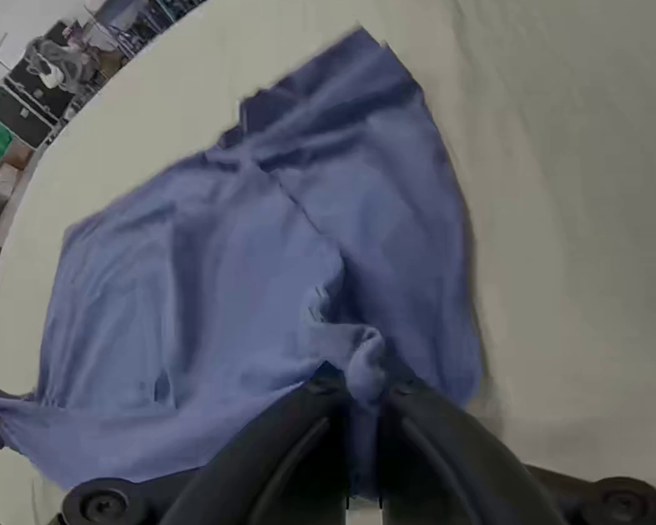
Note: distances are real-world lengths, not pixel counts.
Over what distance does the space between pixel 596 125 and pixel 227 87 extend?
479 millimetres

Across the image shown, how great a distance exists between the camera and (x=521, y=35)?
0.252 meters

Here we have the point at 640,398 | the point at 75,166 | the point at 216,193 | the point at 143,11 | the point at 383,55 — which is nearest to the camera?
the point at 640,398

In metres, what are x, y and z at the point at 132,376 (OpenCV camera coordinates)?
(-0.199, 0.120, 0.322)

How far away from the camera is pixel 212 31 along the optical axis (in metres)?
0.677

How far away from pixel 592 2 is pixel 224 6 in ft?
2.878

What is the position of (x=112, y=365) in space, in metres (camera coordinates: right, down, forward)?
(-0.242, 0.121, 0.348)

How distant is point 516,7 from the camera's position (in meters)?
0.268

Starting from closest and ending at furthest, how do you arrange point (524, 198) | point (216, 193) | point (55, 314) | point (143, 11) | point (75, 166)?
1. point (524, 198)
2. point (216, 193)
3. point (55, 314)
4. point (75, 166)
5. point (143, 11)

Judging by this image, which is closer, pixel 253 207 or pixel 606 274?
pixel 606 274

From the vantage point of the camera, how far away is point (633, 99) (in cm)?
17.9

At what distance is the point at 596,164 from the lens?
185mm

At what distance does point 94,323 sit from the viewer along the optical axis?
0.403 metres

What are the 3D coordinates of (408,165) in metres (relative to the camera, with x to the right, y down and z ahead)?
(0.058, -0.070, 0.248)

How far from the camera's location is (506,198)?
213 mm

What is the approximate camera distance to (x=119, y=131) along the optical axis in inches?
27.13

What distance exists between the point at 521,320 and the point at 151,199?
1.434 ft

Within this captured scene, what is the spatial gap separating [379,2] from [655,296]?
0.462 meters

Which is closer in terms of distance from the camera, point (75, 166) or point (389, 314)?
point (389, 314)

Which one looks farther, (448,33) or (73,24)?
(73,24)

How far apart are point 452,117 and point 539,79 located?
3.28 inches

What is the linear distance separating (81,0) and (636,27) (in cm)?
715.6

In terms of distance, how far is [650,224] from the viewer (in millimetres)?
155
